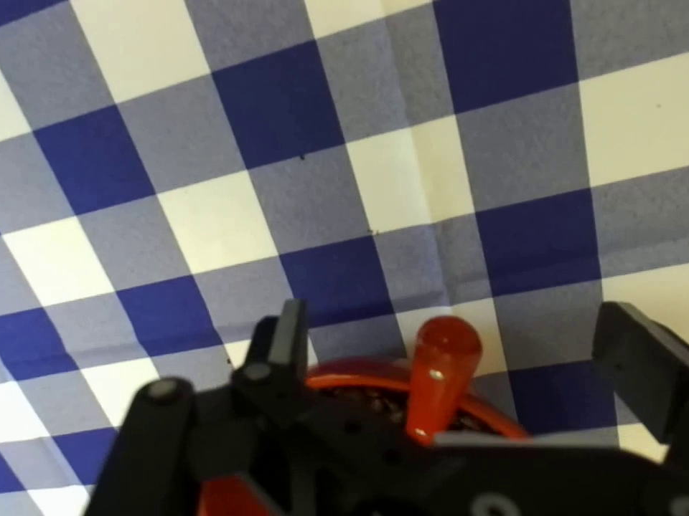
Query: Not the pixel distance, the real one: how far is the spot at pixel (555, 54) from the spot at pixel (202, 382)?
Result: approximately 8.9 inches
Query: What's the distance from my viewpoint to the handle @ (438, 379)?
Result: approximately 7.8 inches
Query: nearer the camera? the spot at pixel (211, 239) or the spot at pixel (363, 46)
Result: the spot at pixel (363, 46)
